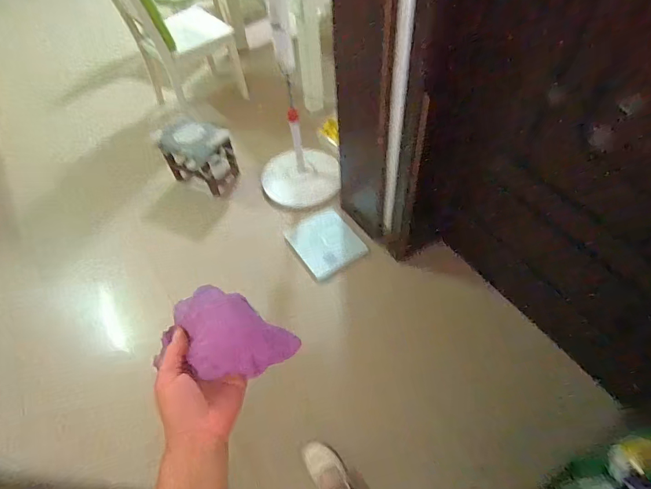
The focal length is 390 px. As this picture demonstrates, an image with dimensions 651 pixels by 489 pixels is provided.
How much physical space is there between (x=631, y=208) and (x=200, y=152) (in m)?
1.678

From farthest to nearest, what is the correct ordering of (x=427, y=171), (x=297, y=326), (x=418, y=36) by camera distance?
(x=297, y=326)
(x=427, y=171)
(x=418, y=36)

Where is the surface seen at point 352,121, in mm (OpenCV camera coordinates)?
(96, -439, 1404)

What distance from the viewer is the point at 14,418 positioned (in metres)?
1.579

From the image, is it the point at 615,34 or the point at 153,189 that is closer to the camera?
the point at 615,34

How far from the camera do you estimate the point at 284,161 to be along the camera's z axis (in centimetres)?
187.6

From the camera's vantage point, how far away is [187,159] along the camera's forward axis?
75.81 inches

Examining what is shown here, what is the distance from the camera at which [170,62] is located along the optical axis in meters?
2.102

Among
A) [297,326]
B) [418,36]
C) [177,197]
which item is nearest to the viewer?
[418,36]

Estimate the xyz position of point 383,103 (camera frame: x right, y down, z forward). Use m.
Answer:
(0.180, -0.436, 1.218)

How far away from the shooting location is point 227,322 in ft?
1.367

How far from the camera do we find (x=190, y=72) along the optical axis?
85.96 inches

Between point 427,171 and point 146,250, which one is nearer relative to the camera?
point 427,171

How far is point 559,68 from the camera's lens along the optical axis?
0.686m

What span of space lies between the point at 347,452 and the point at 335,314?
0.488 m

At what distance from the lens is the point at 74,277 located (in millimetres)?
1725

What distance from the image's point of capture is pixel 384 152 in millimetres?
1347

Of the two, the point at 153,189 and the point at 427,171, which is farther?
the point at 153,189

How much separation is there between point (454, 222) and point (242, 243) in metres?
0.968

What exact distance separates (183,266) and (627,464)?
164.3cm

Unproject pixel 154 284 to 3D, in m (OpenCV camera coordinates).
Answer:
(-0.774, 0.180, 1.787)

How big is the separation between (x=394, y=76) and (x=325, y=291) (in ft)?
2.785

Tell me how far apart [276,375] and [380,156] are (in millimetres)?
931
